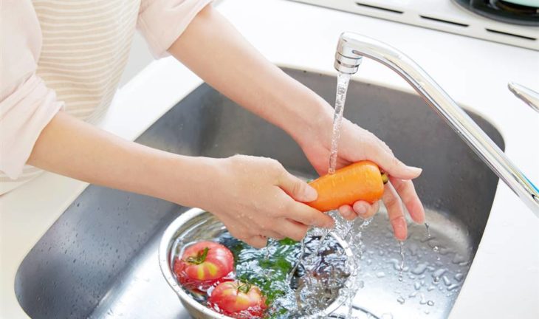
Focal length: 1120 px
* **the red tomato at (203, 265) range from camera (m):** 1.41
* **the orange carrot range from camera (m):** 1.34
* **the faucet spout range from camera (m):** 1.17
